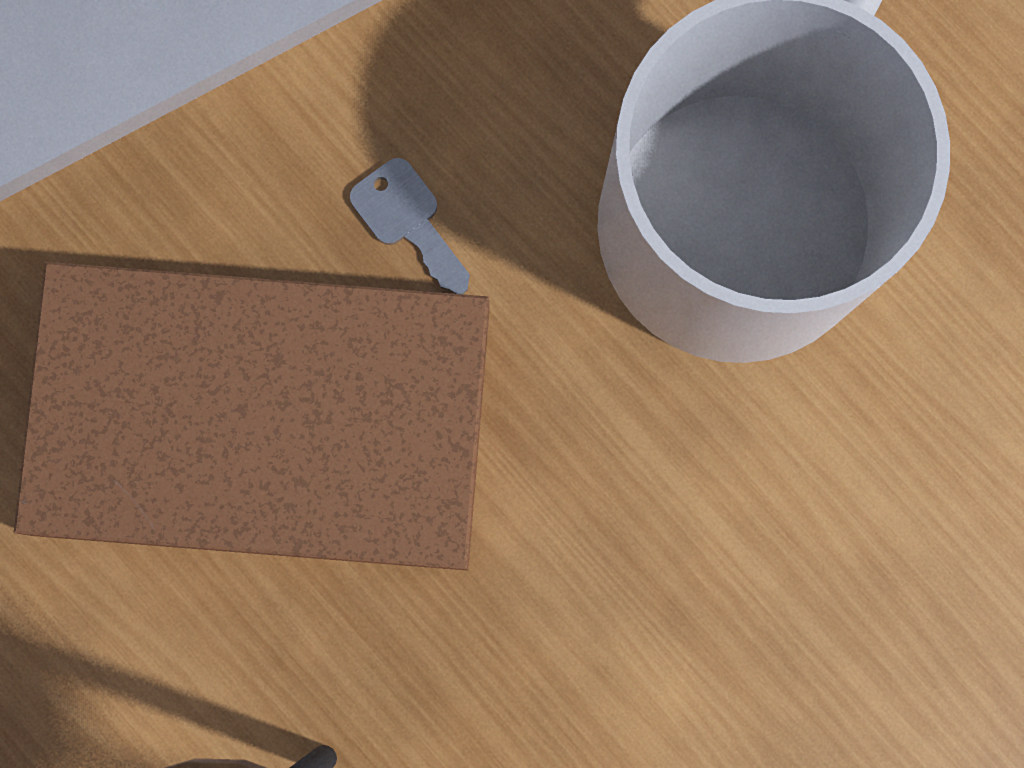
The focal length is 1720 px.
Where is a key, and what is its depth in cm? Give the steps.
Pixel: (408, 219)
Edge pixels: (372, 173), (463, 293)
Span in pixels = sqrt((463 - 372)**2 + (293 - 173)**2) = 151 px
True span ~ 4.2 cm
Depth = focal length * true span / span in pixels = 1720 * 4.2 / 151 = 47.8 cm
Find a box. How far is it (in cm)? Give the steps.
Pixel: (254, 416)
Edge pixels: (29, 397), (479, 433)
Span in pixels = sqrt((479 - 29)**2 + (433 - 397)**2) = 451 px
True span ~ 11.7 cm
Depth = focal length * true span / span in pixels = 1720 * 11.7 / 451 = 44.6 cm
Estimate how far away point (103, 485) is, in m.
0.44
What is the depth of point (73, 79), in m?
0.47
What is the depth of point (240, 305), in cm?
45.0
